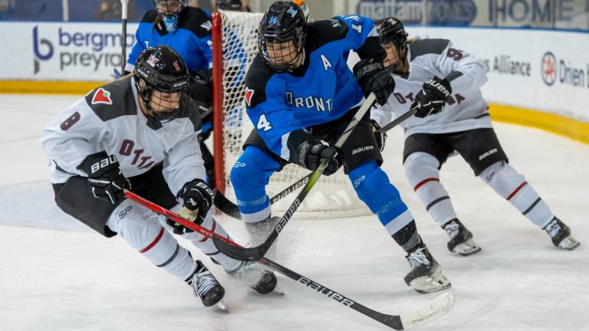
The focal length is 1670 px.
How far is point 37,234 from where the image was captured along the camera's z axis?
796 cm

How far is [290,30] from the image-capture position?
5.77 m

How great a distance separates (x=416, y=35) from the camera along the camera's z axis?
1566 centimetres

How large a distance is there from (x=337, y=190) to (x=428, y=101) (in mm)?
2611

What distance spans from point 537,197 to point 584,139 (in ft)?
16.1

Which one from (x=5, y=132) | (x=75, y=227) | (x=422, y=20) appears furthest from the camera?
(x=422, y=20)

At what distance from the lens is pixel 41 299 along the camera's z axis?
6.16 meters

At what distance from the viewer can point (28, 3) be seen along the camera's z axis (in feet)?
59.3

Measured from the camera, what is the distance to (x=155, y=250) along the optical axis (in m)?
5.67

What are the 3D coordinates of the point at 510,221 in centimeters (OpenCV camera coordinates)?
(107, 28, 830)

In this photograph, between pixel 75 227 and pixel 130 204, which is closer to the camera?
pixel 130 204

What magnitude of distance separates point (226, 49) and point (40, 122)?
5.92m

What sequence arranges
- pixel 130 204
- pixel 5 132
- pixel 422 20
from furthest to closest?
1. pixel 422 20
2. pixel 5 132
3. pixel 130 204

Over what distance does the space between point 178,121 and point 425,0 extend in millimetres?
10428

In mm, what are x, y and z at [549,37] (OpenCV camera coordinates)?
(1951, -977, 12766)

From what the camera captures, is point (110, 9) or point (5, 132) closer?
point (5, 132)

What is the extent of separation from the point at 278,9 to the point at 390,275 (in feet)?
4.41

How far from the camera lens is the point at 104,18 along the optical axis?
17.8 metres

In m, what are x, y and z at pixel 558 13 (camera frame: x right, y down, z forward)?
(2.07, -1.19, 13.06)

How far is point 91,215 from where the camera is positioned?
5.67 metres

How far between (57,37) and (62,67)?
1.12ft

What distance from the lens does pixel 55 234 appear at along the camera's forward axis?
26.2 feet

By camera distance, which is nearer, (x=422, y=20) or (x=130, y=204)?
(x=130, y=204)
